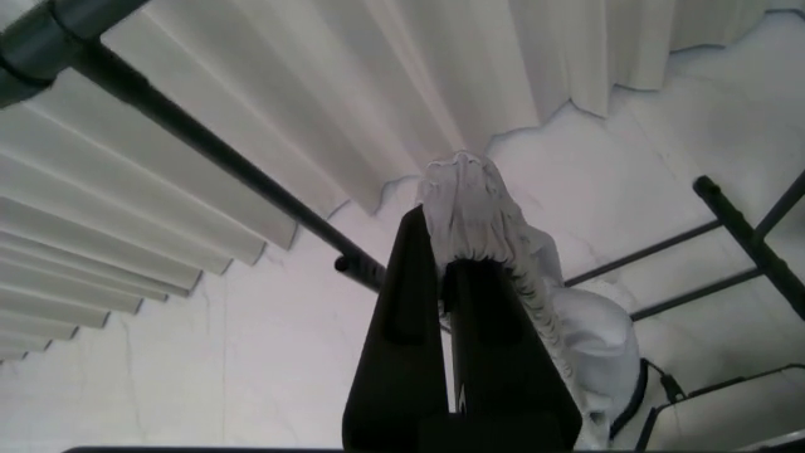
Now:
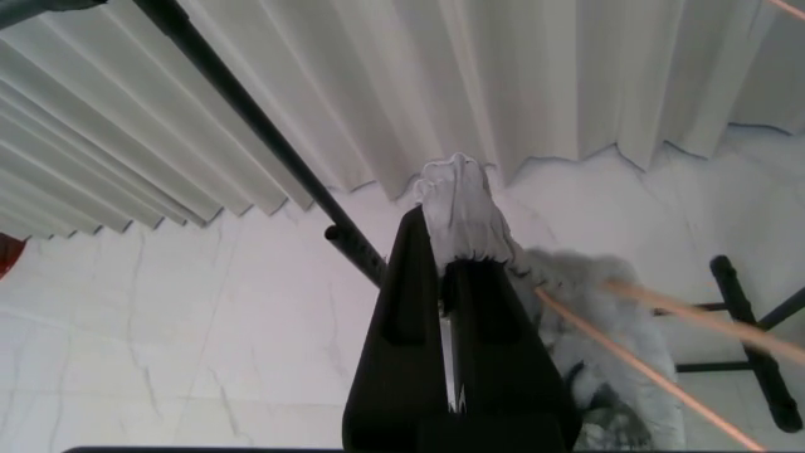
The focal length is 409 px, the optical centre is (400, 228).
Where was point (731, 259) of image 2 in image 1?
[712, 178]
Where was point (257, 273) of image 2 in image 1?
[257, 326]
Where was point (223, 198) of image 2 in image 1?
[200, 261]
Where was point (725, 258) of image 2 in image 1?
[706, 178]
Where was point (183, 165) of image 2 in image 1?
[149, 240]
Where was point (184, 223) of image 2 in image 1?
[165, 298]
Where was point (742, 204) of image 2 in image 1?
[703, 123]
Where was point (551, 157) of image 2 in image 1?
[513, 130]
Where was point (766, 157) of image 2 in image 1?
[710, 75]
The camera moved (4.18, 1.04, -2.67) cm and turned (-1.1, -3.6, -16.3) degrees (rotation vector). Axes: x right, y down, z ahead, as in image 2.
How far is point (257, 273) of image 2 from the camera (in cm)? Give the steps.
Match in image 1: (257, 326)
Lens distortion: small
Corrected for the turn = (257, 326) rotated by (1.1, 3.6, 16.3) degrees = (265, 277)
Shift in x = 265 - 257 = 8 px, too small to triangulate
Depth ≈ 156.7 cm
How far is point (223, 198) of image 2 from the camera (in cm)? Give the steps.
Match in image 1: (200, 261)
Lens distortion: small
Corrected for the turn = (200, 261) rotated by (1.1, 3.6, 16.3) degrees = (231, 200)
Shift in x = 231 - 223 = 8 px, too small to triangulate
Depth ≈ 165.8 cm
